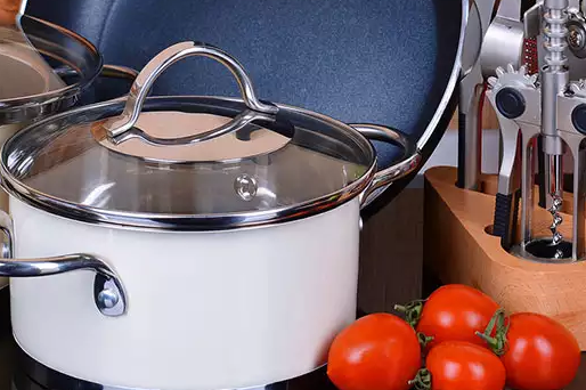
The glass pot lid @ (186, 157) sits 951 mm from the camera.
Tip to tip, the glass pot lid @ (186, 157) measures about 168 mm.
